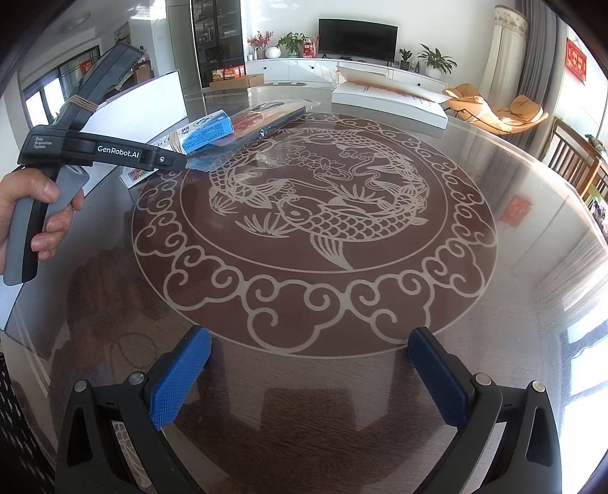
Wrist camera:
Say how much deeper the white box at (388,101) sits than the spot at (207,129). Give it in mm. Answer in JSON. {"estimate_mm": 108}
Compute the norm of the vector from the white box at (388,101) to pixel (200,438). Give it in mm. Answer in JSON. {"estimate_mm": 468}
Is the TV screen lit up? No, the TV screen is dark.
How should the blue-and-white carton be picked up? Grip it gently by its sides so that it doesn't get crushed.
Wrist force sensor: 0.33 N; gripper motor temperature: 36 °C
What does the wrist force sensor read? The wrist force sensor reads 0.33 N.
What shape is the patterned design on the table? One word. Round
